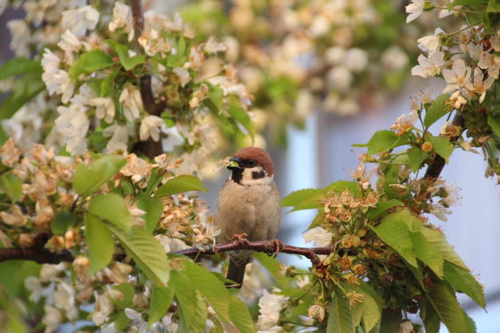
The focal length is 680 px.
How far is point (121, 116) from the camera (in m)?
0.531
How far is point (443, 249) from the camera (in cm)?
48.3
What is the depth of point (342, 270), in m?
0.483
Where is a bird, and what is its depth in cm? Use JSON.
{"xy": [247, 207], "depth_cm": 62.9}
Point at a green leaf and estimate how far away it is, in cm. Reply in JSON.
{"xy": [316, 194], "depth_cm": 52.6}
